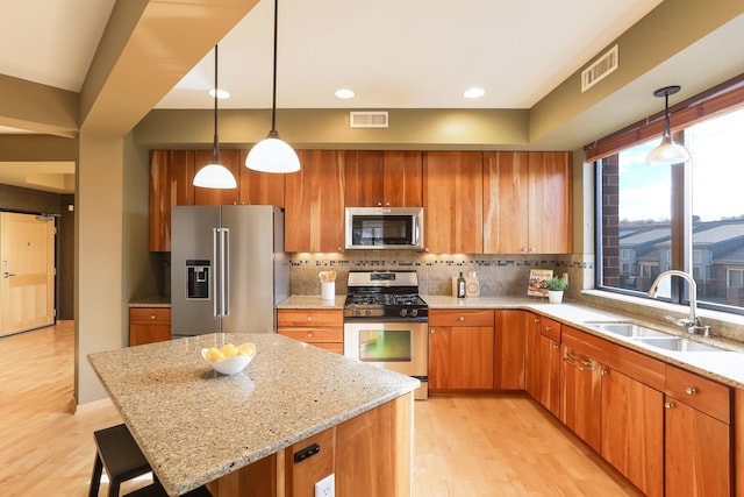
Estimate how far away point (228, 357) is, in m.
1.525
